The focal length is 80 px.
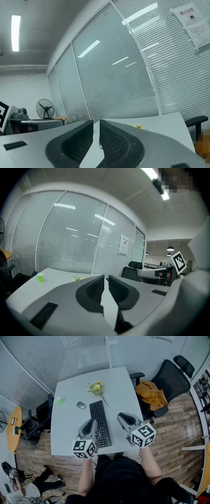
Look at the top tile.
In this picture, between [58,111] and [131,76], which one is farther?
[58,111]

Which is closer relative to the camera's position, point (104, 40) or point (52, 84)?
point (104, 40)

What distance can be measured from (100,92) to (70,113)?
1212mm

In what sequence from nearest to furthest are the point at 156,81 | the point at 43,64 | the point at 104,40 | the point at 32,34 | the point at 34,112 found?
the point at 156,81, the point at 104,40, the point at 32,34, the point at 34,112, the point at 43,64

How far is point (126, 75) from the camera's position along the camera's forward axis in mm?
870

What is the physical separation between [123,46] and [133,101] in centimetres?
64.8

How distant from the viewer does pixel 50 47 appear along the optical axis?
216.6 centimetres

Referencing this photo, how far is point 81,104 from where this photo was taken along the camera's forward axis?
142.1 cm

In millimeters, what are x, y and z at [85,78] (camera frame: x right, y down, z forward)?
(-335, -100, 1271)

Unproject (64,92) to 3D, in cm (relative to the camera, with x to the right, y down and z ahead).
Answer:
(-105.4, 22.0, 180.2)

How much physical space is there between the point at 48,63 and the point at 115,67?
8.740 feet

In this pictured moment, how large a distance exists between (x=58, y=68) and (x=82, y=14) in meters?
1.469

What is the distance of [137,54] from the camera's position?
30.37 inches

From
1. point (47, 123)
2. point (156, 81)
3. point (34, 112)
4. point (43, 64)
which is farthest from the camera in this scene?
point (43, 64)

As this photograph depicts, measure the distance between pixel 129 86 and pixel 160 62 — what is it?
414mm

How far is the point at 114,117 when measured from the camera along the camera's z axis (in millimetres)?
1022

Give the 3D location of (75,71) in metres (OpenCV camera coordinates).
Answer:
(-0.570, -0.244, 1.412)

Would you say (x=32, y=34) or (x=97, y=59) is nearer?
(x=97, y=59)

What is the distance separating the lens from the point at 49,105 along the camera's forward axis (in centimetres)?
214.9

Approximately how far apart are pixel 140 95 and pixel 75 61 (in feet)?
4.144

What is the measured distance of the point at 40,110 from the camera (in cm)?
197.5

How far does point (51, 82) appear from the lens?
2.324 meters

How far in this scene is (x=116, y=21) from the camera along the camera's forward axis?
829mm
